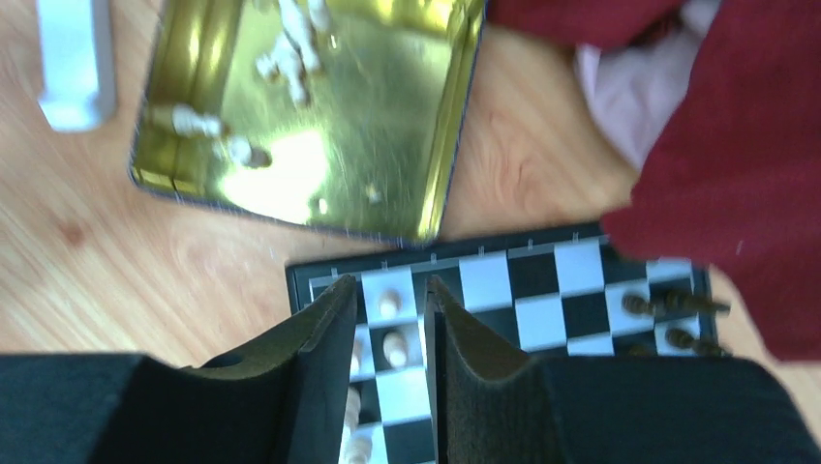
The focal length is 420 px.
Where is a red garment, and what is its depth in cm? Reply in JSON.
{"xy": [725, 210], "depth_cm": 14.9}
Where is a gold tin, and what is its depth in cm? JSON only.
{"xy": [351, 178], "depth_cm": 27.7}
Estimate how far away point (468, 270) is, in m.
0.271
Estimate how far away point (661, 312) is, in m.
0.261
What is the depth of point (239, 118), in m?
0.271
